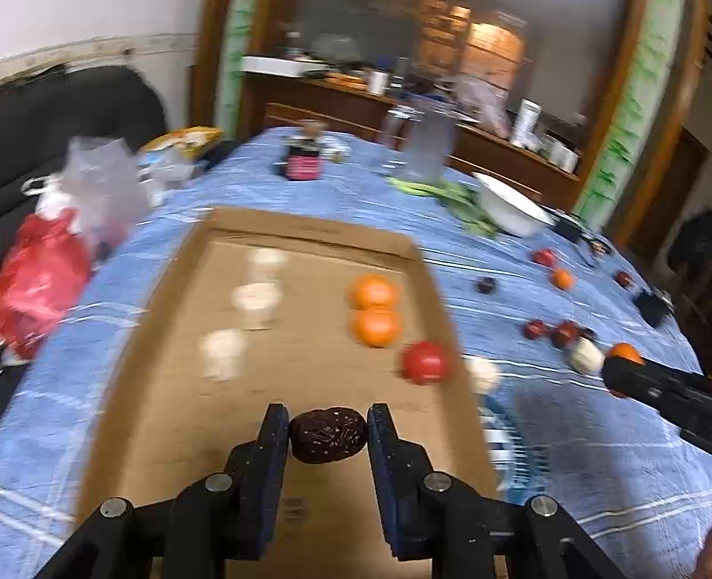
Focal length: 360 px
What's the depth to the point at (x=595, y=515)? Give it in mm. Depth: 184 millimetres.
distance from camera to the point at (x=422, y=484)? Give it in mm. 74 millimetres from the camera.
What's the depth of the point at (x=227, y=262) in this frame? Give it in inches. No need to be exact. Depth: 12 inches.
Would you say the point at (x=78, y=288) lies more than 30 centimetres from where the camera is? yes
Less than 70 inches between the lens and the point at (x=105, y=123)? yes
